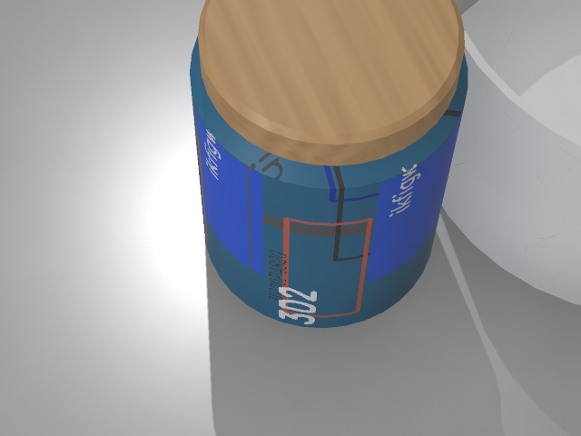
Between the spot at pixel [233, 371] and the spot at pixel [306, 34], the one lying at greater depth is the spot at pixel [233, 371].
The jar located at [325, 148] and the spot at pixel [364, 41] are 3.6 centimetres apart.
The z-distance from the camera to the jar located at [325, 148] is 35.7 centimetres.
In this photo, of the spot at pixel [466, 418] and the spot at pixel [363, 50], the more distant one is the spot at pixel [466, 418].
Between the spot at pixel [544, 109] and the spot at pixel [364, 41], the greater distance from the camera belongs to the spot at pixel [544, 109].
